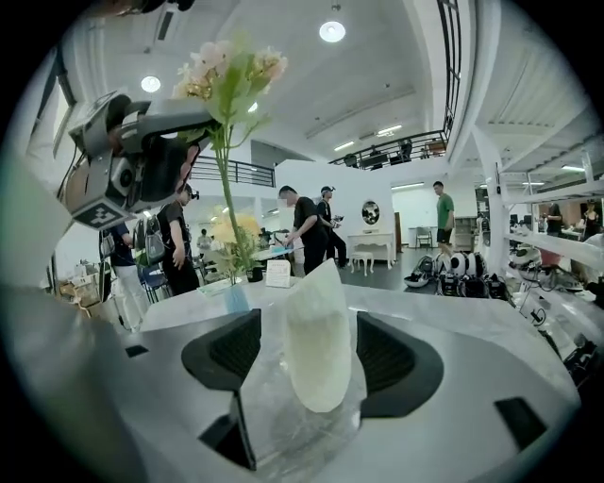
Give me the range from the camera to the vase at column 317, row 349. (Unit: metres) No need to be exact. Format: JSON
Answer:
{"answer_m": 0.1}
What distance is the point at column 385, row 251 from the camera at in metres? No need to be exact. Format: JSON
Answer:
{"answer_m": 2.8}
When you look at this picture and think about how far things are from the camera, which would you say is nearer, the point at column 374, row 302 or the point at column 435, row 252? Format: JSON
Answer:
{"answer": "point at column 374, row 302"}
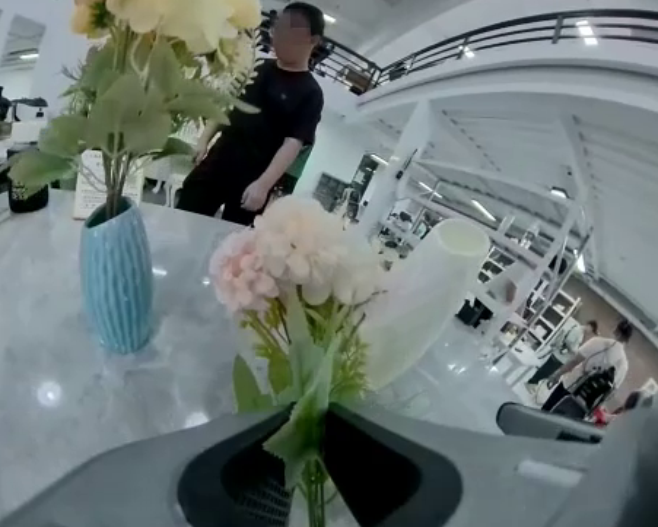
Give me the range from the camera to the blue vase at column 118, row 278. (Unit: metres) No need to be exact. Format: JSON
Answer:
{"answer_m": 0.1}
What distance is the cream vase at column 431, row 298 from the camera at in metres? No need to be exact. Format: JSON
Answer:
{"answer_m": 0.2}
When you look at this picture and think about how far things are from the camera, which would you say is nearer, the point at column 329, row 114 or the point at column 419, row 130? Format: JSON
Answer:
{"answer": "point at column 419, row 130"}
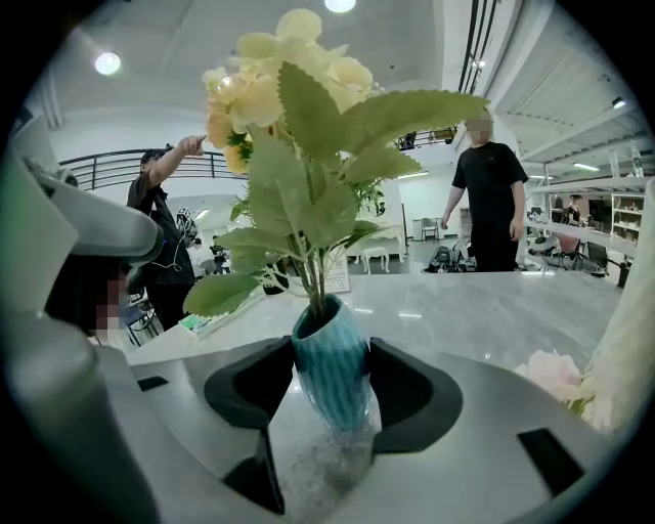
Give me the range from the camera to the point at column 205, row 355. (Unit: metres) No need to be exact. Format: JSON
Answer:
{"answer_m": 0.2}
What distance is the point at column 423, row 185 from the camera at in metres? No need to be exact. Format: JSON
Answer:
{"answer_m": 4.3}
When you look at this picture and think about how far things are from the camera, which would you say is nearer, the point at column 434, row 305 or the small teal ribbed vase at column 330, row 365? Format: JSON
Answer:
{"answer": "small teal ribbed vase at column 330, row 365"}
